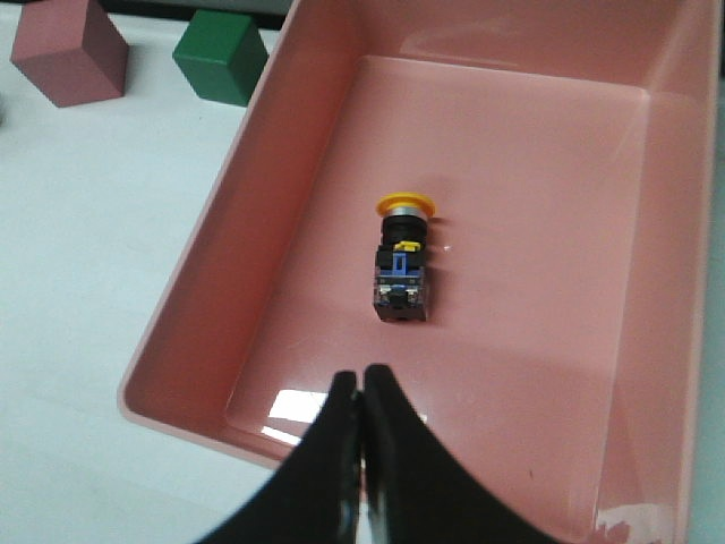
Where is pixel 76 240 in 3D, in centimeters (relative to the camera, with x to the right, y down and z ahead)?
(-21.2, -1.4, 42.2)

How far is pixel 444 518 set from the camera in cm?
6.6

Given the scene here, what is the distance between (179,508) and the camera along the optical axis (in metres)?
0.33

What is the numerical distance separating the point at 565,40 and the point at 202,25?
0.864 feet

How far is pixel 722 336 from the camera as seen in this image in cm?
32.3

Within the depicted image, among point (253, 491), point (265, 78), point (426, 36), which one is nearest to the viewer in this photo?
point (253, 491)

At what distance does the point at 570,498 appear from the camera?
29.5 centimetres

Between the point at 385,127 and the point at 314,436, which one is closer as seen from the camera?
the point at 314,436

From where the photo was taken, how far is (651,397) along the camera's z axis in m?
0.26

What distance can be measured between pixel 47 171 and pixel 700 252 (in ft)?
1.50

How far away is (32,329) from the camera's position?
1.297 feet

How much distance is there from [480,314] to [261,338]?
0.457 feet

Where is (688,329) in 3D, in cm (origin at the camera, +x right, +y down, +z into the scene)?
(14.0, 3.0, 23.9)

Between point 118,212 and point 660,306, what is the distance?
36.8 cm

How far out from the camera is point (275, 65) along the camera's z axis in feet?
1.07

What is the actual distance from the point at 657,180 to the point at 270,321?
0.25 meters

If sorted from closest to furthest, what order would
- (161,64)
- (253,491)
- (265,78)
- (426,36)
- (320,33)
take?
(253,491)
(265,78)
(320,33)
(426,36)
(161,64)

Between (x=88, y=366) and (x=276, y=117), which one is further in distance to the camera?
(x=88, y=366)

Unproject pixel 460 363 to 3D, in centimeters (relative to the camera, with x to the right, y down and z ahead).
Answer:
(6.1, 6.2, 33.4)

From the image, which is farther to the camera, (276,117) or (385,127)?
(385,127)

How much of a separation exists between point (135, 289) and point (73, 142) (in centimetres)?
15.6

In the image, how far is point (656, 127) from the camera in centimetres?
36.5

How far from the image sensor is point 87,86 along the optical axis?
461 millimetres
